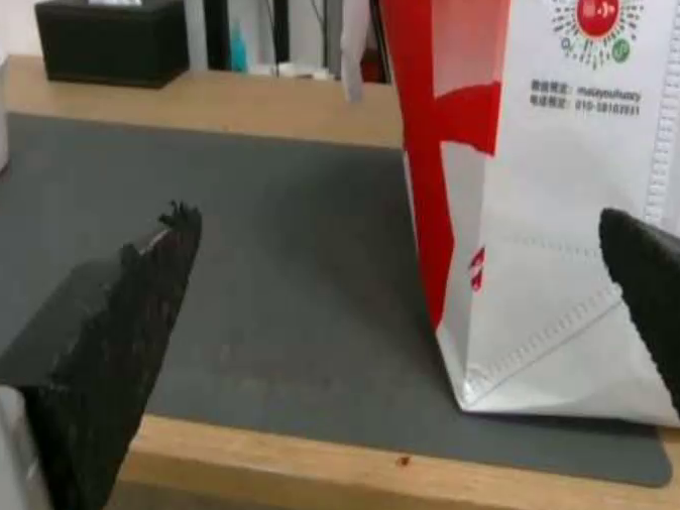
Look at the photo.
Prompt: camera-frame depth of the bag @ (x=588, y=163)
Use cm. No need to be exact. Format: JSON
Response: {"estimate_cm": 26}

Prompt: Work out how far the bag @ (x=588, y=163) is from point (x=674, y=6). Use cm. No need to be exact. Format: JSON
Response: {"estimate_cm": 7}

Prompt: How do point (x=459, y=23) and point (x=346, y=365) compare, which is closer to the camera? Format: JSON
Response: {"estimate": "point (x=459, y=23)"}

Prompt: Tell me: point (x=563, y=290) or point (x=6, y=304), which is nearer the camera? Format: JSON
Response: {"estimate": "point (x=563, y=290)"}

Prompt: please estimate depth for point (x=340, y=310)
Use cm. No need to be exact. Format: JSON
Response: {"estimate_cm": 40}

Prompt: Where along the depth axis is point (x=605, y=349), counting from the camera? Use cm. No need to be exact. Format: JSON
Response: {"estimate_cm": 29}

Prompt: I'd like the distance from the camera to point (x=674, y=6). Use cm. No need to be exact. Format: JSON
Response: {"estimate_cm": 23}

